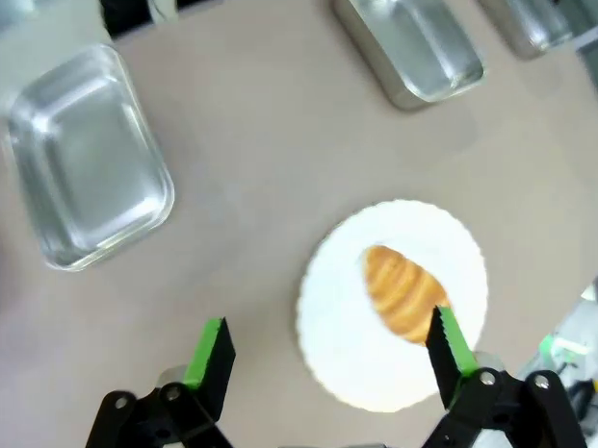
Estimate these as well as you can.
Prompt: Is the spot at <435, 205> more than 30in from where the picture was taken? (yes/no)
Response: no

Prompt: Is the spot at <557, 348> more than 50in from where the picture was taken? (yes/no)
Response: no

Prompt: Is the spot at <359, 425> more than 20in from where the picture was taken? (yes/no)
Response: no

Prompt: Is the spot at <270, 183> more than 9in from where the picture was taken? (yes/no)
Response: yes

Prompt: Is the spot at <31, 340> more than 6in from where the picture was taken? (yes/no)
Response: yes

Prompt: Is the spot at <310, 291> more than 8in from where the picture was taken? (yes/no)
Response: yes

